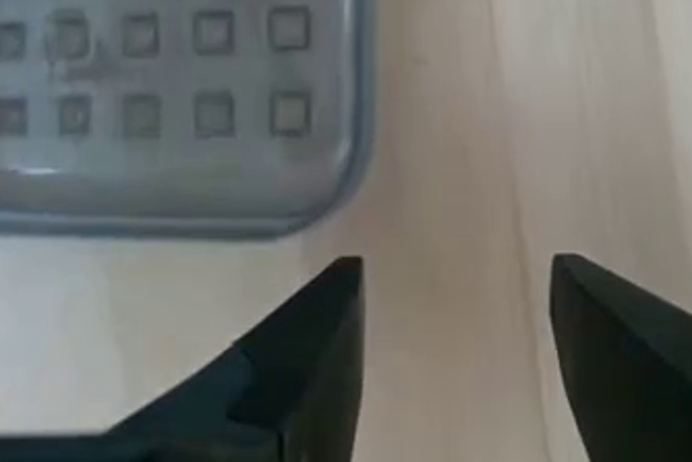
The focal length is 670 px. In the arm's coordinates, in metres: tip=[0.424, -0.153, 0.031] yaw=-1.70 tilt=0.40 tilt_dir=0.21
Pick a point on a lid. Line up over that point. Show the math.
Lid: pixel (75, 11)
Spot straight below the gripper: (475, 264)
Offset right in the picture ~ -0.089 m
Offset up in the picture ~ 0.057 m
Picture right, in the arm's axes = (cos(yaw), sin(yaw)) = (cos(-1.70), sin(-1.70)) = (-0.129, -0.992)
Picture up, in the arm's axes = (-sin(yaw), cos(yaw)) = (0.992, -0.129)
Move = offset right * picture right + offset up * picture up = -0.089 * (-0.129, -0.992) + 0.057 * (0.992, -0.129) = (0.068, 0.081) m
Target = tip + move = (0.424, -0.153) + (0.068, 0.081) = (0.492, -0.072) m
Distance to move = sqrt(0.068**2 + 0.081**2) = 0.106 m
Already lined up (within 0.02 m)? 0.106 >= 0.02, so no
